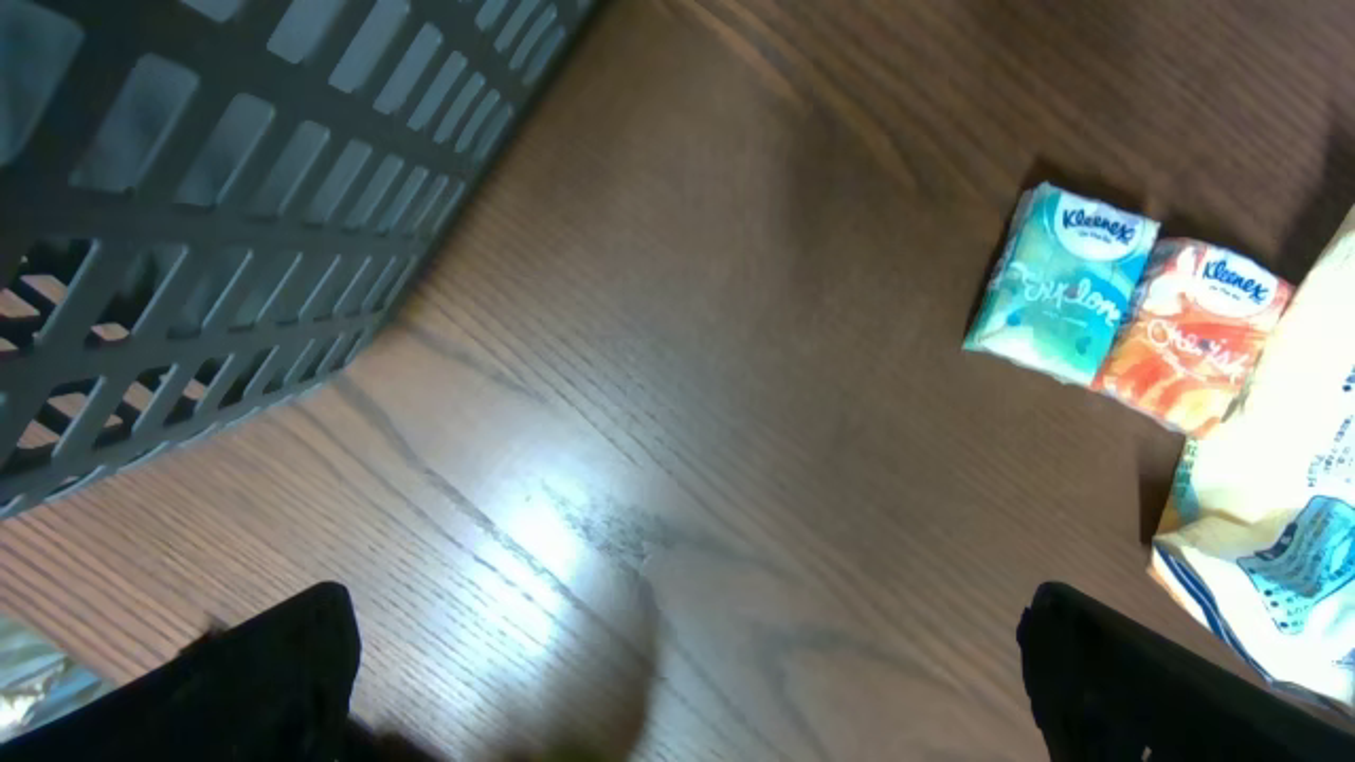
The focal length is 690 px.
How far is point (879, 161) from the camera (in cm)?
31.0
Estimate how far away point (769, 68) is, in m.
0.31
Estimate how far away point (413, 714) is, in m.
0.35
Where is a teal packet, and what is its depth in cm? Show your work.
Position in the image: (1080, 244)
Edges: (1032, 366), (1093, 199)
Span in pixels = √((1093 - 1032)² + (366 - 199)²) = 178 px
Real span ≈ 7.3 cm
Depth = focal length × real span / span in pixels = 690 × 7.3 / 178 = 28.3 cm
